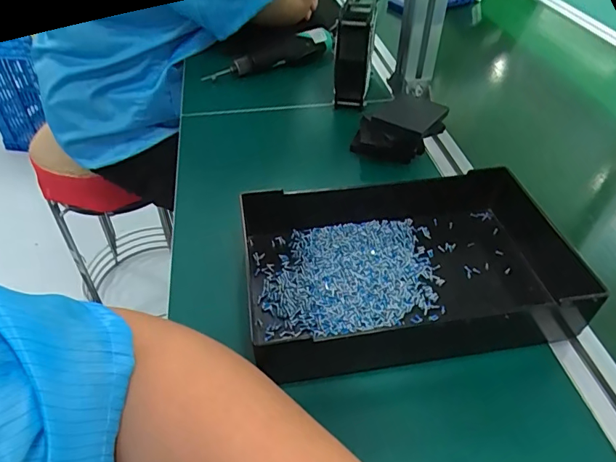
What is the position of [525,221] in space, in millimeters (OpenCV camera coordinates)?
(201, -8, 427)

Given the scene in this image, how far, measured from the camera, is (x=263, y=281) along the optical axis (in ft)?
1.31

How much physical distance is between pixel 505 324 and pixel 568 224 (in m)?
0.72

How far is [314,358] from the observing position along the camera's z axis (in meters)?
0.32

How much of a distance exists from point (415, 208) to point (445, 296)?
0.10 meters

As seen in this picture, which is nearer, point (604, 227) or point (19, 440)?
point (19, 440)

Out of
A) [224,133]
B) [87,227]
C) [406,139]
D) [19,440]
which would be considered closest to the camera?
[19,440]

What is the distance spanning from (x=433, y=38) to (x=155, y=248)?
1.07m

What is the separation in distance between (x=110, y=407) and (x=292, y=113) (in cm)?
52.3

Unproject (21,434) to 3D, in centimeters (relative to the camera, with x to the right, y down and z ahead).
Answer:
(-12.2, 8.6, 19.6)

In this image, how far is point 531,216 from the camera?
422 mm

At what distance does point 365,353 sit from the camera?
32.8 centimetres

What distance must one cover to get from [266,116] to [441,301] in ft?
1.42

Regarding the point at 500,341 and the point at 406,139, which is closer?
the point at 500,341

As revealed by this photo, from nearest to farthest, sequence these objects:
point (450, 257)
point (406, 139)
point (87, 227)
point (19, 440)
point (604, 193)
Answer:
point (19, 440), point (450, 257), point (406, 139), point (604, 193), point (87, 227)

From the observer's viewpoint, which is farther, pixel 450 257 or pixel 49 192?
pixel 49 192

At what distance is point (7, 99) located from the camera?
60.72 inches

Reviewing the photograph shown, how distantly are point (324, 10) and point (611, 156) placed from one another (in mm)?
611

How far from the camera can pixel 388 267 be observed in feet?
1.33

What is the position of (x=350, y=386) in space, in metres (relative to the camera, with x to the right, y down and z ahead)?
(0.031, 0.114, 0.340)

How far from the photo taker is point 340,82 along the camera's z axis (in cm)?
64.1

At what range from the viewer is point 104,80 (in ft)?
2.55

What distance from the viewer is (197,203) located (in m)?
1.14
